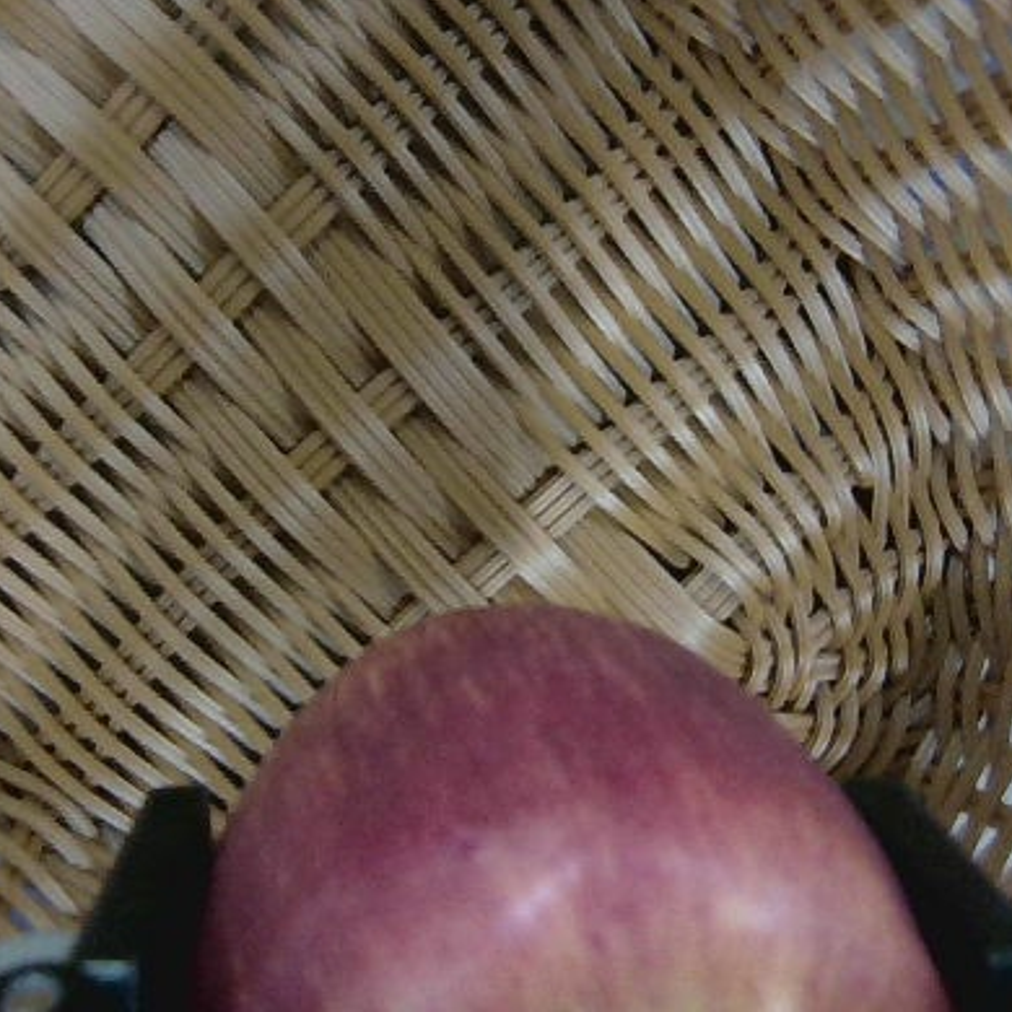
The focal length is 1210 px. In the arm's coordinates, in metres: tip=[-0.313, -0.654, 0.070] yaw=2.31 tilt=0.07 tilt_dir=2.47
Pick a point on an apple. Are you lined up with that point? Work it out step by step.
Apple: pixel (525, 810)
Spot straight below the gripper: (475, 682)
Offset right in the image ≈ -0.005 m, ignoring height (the point only appears right of the landing spot because of the viewpoint)
Offset up in the image ≈ 0.022 m, ignoring height (the point only appears below the landing spot because of the viewpoint)
Image right, in the arm's axes = (cos(yaw), sin(yaw)) = (cos(2.31), sin(2.31)) = (-0.674, 0.739)
Image up, in the arm's axes = (-sin(yaw), cos(yaw)) = (-0.739, -0.674)
Move = offset right × image right + offset up × image up = -0.005 × (-0.674, 0.739) + 0.022 × (-0.739, -0.674) = (-0.013, -0.019) m
Goal = tip + move = (-0.313, -0.654) + (-0.013, -0.019) = (-0.326, -0.673) m
Length of the move = √((-0.013)² + (-0.019)²) = 0.023 m
Lined up (within 0.02 m)? 0.023 ≥ 0.02, so no
